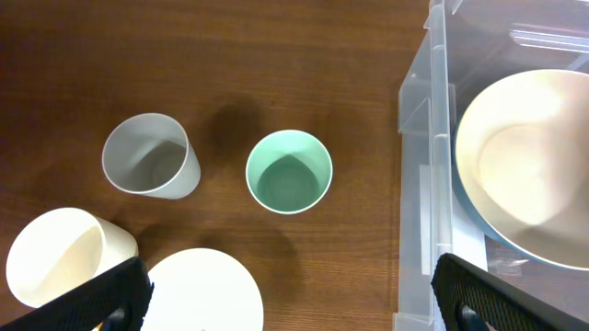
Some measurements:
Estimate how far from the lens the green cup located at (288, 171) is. Approx. 34.6 centimetres
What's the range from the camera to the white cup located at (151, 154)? Approx. 33.1 centimetres
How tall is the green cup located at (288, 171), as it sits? Approx. 7.8 centimetres
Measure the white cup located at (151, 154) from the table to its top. Approx. 8.5 centimetres
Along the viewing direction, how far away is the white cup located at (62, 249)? Approx. 28.7 centimetres
